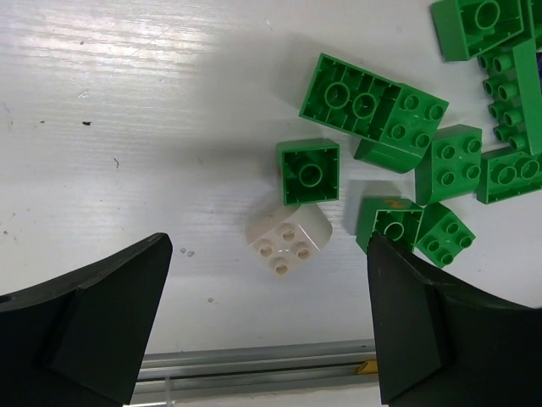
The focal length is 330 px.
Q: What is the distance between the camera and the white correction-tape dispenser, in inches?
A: I can't answer that: there isn't a white correction-tape dispenser in the photo.
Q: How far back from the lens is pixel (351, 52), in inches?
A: 7.1 inches.
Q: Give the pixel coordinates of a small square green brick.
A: (308, 172)
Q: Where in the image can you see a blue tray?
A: I'd need a view that shows the blue tray, and this one doesn't.
